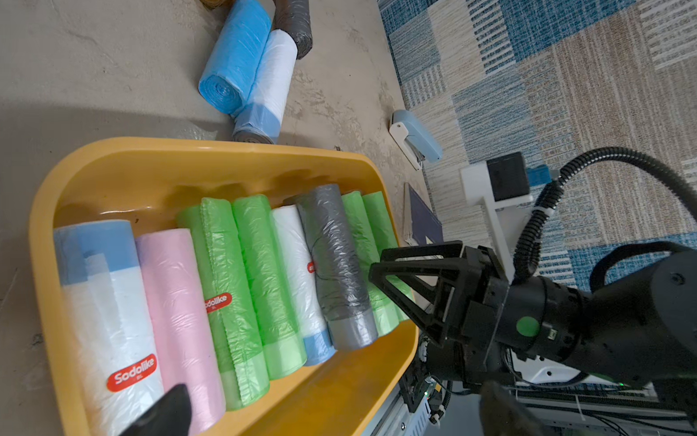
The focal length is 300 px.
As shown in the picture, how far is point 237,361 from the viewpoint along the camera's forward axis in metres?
0.216

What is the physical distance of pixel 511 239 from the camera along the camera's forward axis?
0.772ft

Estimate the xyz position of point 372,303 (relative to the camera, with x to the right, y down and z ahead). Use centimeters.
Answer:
(2.4, 8.5, 31.5)

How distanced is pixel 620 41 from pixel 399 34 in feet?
1.469

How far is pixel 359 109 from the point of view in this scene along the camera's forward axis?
541 millimetres

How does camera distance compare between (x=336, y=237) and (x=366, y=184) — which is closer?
(x=336, y=237)

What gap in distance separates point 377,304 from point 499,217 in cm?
14.7

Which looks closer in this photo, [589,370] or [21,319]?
[21,319]

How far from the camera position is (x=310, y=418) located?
0.274 meters

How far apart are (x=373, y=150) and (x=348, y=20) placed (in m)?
0.248

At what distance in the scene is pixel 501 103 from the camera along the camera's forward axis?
68.9 cm

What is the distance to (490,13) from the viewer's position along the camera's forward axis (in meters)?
0.675

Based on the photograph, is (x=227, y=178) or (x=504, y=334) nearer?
(x=504, y=334)

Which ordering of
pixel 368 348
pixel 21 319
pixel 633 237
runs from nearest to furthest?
1. pixel 21 319
2. pixel 368 348
3. pixel 633 237

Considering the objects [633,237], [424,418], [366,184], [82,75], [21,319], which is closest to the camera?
[21,319]

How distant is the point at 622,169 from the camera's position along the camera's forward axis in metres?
0.597

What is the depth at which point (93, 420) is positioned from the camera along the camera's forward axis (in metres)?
0.147

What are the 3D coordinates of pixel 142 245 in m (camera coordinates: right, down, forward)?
(-0.136, 0.017, 0.190)

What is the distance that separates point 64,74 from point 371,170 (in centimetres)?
29.5

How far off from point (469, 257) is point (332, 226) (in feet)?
0.401

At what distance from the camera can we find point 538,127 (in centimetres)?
66.0

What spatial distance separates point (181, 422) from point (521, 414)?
95 mm

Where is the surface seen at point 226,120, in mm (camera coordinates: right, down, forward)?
(-127, -94, 306)
